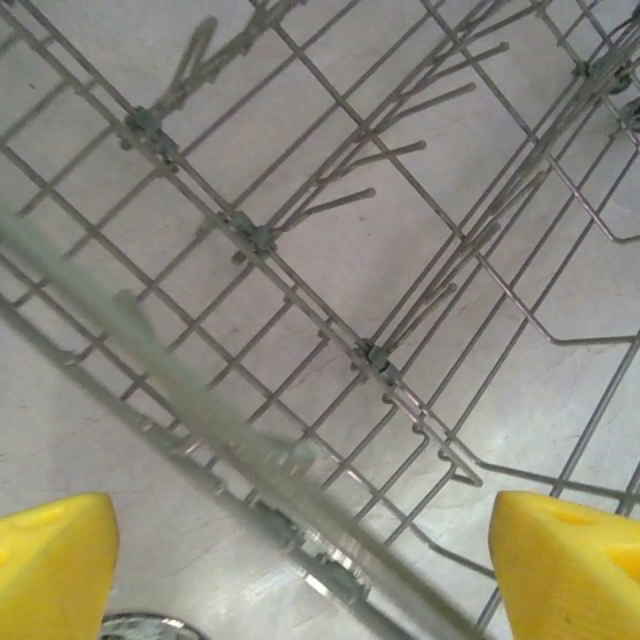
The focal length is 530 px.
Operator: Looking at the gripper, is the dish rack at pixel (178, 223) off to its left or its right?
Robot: left
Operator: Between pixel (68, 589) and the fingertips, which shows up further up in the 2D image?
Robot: the fingertips
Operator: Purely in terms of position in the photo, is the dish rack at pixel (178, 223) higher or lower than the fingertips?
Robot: higher
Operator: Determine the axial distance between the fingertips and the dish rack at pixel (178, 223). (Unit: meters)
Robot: 0.246
